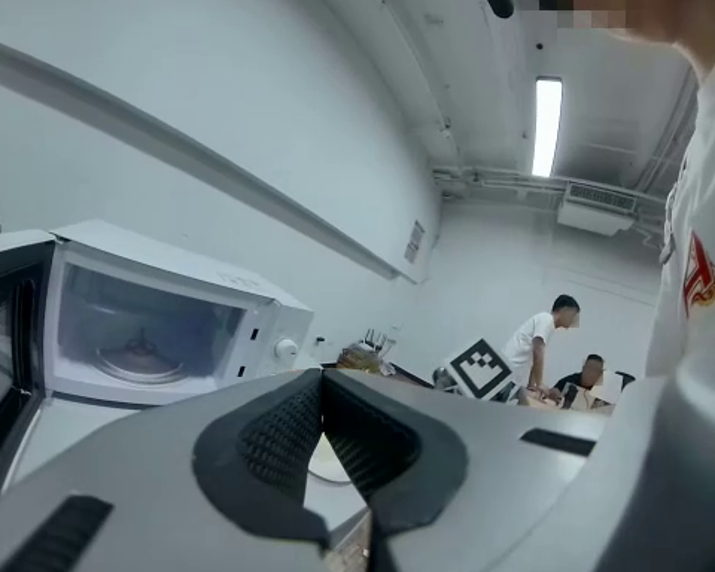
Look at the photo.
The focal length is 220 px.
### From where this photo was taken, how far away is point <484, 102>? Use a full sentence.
The depth of point <484, 102> is 183 cm.

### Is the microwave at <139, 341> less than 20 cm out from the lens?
No.

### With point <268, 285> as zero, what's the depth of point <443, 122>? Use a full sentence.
Depth-wise, point <443, 122> exceeds point <268, 285> by 151 cm.

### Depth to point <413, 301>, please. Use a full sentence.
From the viewpoint of this photo, point <413, 301> is 385 cm away.

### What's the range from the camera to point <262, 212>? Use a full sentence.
Point <262, 212> is at a depth of 144 cm.

